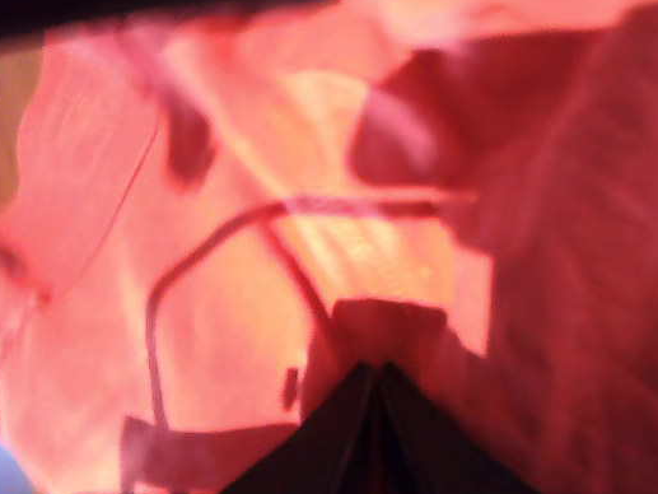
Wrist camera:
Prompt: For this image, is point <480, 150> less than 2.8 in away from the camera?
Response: No.

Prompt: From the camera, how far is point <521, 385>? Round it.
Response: 4 in.

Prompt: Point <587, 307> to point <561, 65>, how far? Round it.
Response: 2 in.

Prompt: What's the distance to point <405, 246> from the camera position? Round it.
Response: 5 in.

